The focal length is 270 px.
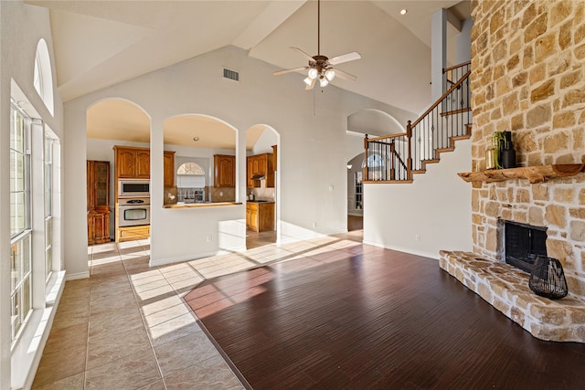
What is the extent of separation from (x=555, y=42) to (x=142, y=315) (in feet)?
17.5

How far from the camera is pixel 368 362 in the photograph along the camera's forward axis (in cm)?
221

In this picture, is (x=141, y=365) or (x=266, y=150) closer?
(x=141, y=365)

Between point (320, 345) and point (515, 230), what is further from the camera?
point (515, 230)

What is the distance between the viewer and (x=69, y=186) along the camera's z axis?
4.08m

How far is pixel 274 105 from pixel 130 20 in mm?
3855

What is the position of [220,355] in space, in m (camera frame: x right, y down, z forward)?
(-0.62, 1.39, 2.32)

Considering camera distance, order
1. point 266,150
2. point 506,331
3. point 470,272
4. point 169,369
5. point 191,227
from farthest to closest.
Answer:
point 266,150 → point 191,227 → point 470,272 → point 506,331 → point 169,369

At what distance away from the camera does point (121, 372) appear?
2121mm

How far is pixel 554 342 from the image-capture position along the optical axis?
2.42m

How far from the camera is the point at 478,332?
8.56ft

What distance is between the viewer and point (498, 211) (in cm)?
374

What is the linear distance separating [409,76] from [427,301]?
265 inches

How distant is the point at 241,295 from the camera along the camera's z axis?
3.54m

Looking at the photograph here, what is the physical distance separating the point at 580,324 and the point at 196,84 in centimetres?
617

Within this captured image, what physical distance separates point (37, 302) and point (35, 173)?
130 cm

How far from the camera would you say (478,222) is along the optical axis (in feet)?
13.7

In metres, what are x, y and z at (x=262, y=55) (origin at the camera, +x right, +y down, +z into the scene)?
(-0.66, -3.10, 5.96)

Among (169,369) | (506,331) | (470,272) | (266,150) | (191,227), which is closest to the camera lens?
(169,369)

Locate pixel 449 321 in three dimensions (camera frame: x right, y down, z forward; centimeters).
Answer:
(164, 132, 282)

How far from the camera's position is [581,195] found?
8.55 ft

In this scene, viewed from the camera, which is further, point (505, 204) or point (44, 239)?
point (505, 204)

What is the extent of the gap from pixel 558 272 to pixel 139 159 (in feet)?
27.0
